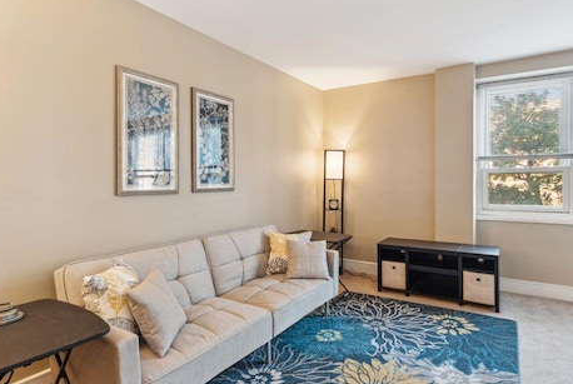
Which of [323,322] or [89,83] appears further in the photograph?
[323,322]

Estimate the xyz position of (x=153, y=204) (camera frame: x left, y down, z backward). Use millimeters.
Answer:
(1034, 94, -2844)

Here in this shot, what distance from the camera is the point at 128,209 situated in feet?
8.80

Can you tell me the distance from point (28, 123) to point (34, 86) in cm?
22

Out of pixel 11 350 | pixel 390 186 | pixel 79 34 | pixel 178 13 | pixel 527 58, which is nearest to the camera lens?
pixel 11 350

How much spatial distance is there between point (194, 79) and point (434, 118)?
2.82 metres

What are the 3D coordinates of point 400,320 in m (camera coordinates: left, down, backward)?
(-1.08, 1.20, -3.12)

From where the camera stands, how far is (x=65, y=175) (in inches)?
92.5

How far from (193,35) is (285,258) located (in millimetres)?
2177

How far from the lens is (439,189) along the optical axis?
3.98m

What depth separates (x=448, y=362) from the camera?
2.40 m

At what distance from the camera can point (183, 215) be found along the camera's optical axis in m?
3.08

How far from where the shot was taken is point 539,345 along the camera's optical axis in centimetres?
255

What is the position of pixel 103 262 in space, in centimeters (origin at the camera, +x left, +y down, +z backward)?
(112, 43, -228)

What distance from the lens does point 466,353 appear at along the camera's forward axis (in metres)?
2.50

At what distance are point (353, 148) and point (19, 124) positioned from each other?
11.9 ft

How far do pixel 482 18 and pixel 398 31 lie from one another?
698 mm

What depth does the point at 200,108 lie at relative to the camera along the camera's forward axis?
3.16 m

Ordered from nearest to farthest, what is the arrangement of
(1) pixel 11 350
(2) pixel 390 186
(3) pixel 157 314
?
(1) pixel 11 350 → (3) pixel 157 314 → (2) pixel 390 186

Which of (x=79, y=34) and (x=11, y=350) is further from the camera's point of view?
(x=79, y=34)

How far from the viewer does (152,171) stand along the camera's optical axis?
2.81 meters

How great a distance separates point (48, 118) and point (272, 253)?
6.51 feet
